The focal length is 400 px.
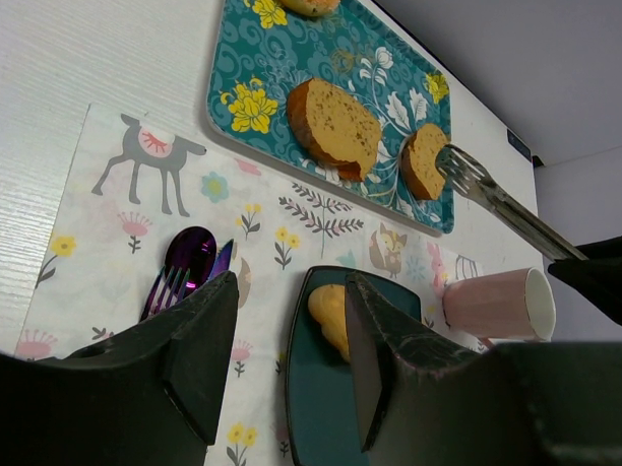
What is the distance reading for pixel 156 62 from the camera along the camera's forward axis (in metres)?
0.328

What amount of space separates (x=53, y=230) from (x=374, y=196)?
33.0cm

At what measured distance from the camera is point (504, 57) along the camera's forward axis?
661mm

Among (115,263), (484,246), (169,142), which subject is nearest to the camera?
(115,263)

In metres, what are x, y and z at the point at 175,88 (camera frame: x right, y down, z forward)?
(-0.115, -0.122, 0.335)

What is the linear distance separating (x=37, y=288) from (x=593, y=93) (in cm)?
84.3

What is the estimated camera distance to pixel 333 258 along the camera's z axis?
1.360 feet

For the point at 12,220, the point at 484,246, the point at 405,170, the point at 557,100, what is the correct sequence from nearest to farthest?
the point at 12,220 < the point at 405,170 < the point at 484,246 < the point at 557,100

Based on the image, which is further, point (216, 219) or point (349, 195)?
point (349, 195)

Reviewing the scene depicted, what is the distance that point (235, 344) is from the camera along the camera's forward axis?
324mm

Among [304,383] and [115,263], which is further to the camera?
[304,383]

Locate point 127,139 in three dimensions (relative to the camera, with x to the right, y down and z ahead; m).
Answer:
(-0.139, -0.071, 0.300)

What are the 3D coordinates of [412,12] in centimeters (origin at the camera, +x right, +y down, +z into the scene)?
(15.6, -33.9, 61.4)

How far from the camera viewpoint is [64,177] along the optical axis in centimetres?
26.7

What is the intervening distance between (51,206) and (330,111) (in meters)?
0.271

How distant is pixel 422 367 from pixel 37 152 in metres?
0.291

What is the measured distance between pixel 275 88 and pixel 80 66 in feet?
0.588

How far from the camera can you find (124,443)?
63 mm

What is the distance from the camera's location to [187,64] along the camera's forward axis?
1.140 ft

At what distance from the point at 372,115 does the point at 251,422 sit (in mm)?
343

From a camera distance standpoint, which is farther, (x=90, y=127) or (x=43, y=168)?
(x=90, y=127)

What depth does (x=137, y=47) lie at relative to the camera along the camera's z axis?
1.049 feet

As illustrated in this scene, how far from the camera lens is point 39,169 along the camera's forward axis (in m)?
0.258
